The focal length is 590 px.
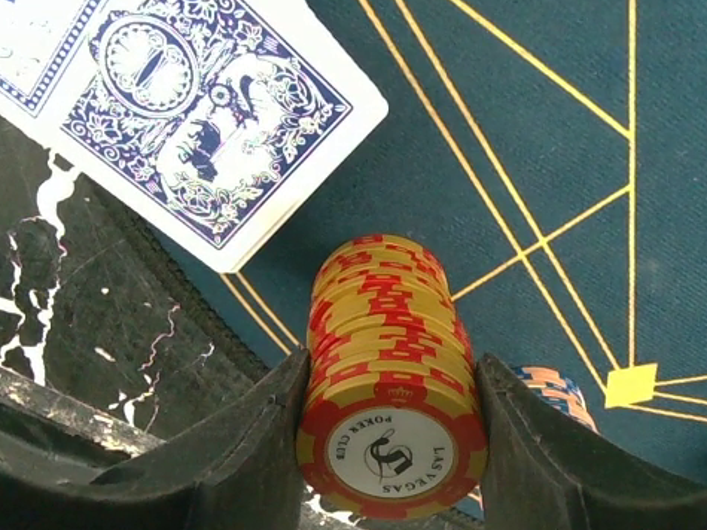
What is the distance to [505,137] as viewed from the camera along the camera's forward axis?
15.2 cm

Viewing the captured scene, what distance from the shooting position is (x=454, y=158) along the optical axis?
156 millimetres

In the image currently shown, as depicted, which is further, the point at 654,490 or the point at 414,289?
the point at 414,289

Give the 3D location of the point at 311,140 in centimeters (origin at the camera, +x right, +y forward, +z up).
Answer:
(-1.0, 14.1, 2.9)

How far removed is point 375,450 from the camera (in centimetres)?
11.7

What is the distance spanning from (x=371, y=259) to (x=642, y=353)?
96 millimetres

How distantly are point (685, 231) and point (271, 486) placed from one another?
0.431 feet

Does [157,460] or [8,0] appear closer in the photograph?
[157,460]

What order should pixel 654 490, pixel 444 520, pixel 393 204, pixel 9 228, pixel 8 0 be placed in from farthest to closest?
pixel 444 520 > pixel 9 228 > pixel 393 204 > pixel 8 0 > pixel 654 490

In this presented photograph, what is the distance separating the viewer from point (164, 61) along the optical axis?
0.441 ft

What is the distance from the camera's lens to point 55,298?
0.20 m

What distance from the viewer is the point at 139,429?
0.729 ft

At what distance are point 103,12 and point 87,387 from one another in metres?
0.14

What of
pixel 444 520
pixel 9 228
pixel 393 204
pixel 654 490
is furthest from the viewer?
pixel 444 520

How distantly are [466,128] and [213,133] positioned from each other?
0.06m

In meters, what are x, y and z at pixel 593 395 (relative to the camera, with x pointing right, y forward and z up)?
(0.081, 0.189, -0.044)

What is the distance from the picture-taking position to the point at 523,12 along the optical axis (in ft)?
0.45

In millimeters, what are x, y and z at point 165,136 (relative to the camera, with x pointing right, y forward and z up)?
(-44, 143, 30)

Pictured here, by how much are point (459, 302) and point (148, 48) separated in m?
0.11

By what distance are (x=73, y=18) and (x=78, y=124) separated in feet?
0.08

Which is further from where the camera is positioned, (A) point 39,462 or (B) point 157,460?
(A) point 39,462

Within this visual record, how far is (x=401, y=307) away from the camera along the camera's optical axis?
0.13 m

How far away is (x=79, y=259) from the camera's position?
7.43 inches
